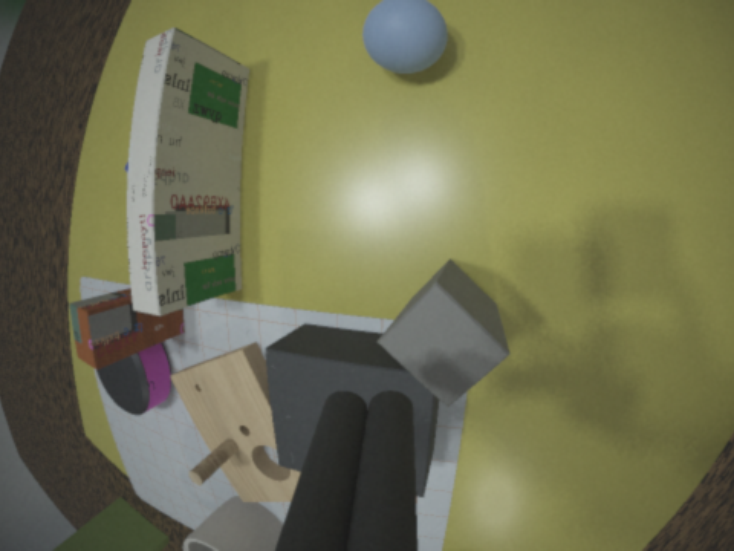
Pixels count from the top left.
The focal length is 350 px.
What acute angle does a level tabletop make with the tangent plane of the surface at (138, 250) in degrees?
0
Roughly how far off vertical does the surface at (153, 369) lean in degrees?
0
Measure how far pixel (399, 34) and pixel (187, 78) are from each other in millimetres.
111
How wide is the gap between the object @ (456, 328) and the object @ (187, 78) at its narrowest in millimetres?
112
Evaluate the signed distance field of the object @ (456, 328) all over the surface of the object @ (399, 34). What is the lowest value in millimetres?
97
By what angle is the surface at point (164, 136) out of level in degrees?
88
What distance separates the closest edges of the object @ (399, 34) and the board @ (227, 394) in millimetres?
181
